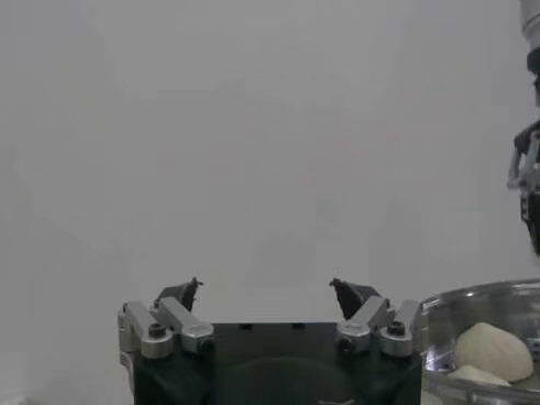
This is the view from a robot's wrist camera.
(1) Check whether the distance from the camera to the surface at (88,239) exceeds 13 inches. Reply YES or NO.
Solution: YES
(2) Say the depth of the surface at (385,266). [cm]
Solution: 66.2
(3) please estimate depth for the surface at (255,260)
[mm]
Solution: 656
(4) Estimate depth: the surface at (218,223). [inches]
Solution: 25.8
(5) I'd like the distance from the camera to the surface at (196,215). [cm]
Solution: 65.3
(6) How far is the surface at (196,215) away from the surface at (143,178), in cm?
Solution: 11.8
